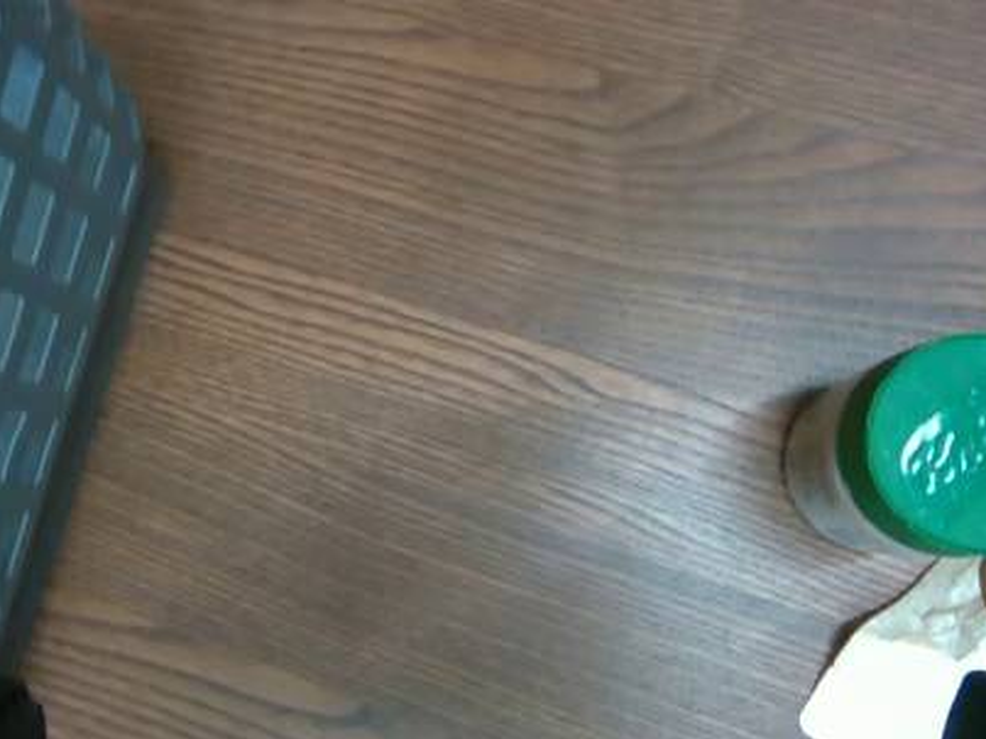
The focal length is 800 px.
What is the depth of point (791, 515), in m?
0.311
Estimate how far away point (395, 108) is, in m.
0.349
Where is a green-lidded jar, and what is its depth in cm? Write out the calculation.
Location: (943, 453)
Edges: (944, 341), (944, 554)
Size in the image = 554 - 341 = 213 px
Physical size ≈ 6.2 cm
Distance = focal length × physical size / size in the image = 800 × 6.2 / 213 = 23.3 cm
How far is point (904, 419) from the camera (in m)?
0.229
